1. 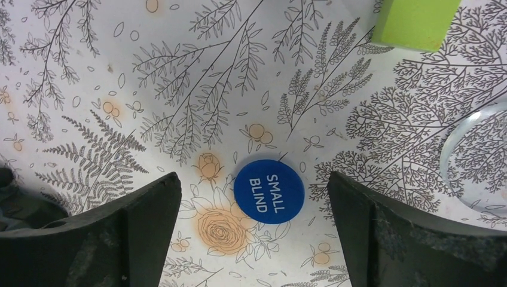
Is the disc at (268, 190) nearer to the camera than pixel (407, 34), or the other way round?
pixel (407, 34)
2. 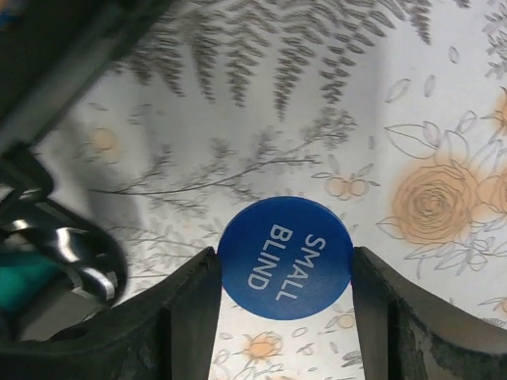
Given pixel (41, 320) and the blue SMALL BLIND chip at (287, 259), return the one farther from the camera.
pixel (41, 320)
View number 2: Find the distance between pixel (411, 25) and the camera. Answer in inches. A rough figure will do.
approx. 7 inches
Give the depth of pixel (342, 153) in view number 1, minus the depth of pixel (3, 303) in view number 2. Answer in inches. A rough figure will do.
-1 inch
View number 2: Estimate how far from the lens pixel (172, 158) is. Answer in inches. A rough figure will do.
approx. 8 inches
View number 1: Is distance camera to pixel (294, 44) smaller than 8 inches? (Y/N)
Y
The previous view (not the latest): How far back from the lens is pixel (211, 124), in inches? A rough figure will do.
approx. 7 inches
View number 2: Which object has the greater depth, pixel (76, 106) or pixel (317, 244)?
pixel (76, 106)
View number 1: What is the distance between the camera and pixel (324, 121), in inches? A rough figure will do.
approx. 6 inches
